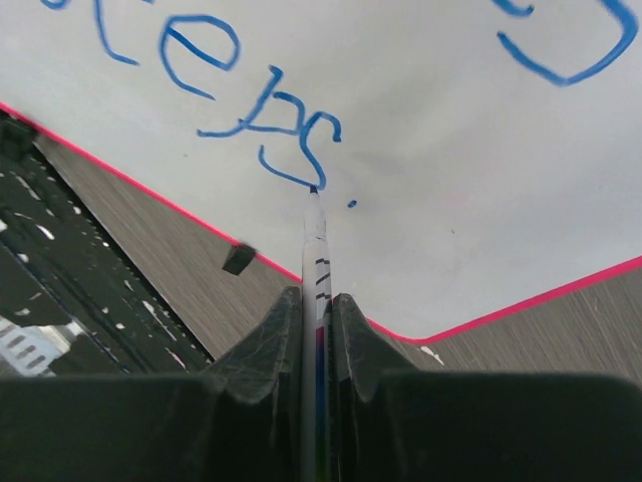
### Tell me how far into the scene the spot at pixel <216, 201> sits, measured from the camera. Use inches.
10.7

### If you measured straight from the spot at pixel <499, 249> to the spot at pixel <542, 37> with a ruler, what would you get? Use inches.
4.2

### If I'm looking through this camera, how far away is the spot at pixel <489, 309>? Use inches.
10.1

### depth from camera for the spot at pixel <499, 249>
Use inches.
8.3

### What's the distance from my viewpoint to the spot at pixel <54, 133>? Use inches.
10.8

